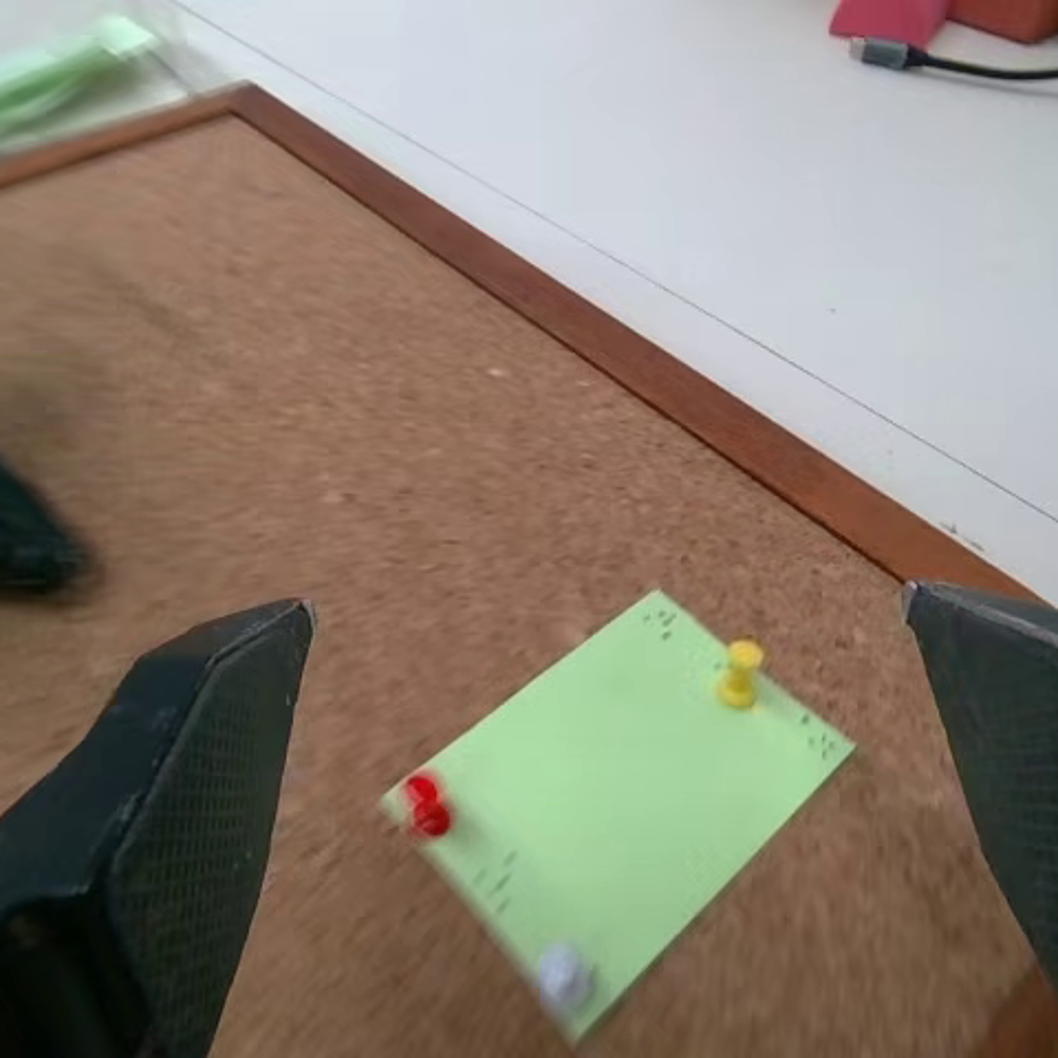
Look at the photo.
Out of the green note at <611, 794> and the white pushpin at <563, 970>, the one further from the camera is the green note.
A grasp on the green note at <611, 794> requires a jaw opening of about 7 cm.
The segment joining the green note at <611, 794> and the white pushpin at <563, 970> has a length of 3 cm.
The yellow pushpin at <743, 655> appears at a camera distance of 17 cm.
